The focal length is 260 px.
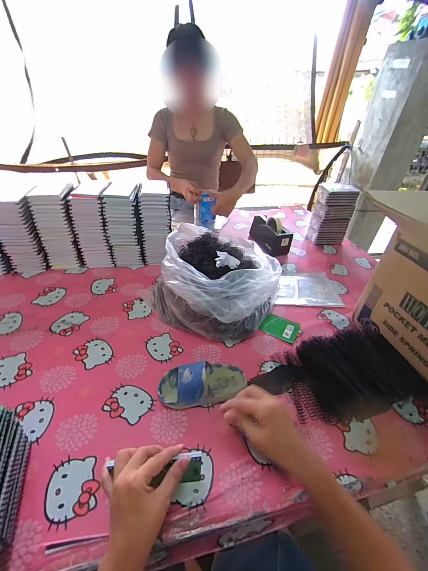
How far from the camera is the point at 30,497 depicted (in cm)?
38.2

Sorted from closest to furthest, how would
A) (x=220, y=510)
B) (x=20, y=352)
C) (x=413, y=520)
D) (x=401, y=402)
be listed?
(x=220, y=510) → (x=401, y=402) → (x=20, y=352) → (x=413, y=520)

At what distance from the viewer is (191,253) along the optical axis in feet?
2.381

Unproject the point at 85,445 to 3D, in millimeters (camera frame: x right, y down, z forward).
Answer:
(-221, 275, 440)

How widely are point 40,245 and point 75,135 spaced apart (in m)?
1.119

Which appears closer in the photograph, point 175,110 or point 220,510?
point 220,510

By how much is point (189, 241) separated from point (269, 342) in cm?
36.0

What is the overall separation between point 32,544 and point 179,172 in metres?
1.344

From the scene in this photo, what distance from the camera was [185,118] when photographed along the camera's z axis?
1.184 m

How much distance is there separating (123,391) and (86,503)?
0.582 feet

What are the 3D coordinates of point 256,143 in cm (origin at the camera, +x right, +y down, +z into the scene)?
(31.0, -103.7, 187.3)

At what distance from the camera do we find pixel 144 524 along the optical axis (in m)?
0.292

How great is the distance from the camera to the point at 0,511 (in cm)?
32.1

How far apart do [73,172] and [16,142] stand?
0.897 metres

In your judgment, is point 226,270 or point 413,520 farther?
point 413,520

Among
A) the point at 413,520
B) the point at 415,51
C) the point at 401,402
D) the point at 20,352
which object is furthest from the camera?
the point at 415,51

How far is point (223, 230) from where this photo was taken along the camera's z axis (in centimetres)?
114.9

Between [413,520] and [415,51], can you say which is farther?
[415,51]

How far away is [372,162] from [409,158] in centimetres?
29.0

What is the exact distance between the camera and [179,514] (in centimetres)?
37.7

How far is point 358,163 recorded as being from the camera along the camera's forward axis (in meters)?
1.932

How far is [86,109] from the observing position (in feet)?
4.955

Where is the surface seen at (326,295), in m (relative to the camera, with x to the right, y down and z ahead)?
(0.363, 0.033, 0.827)
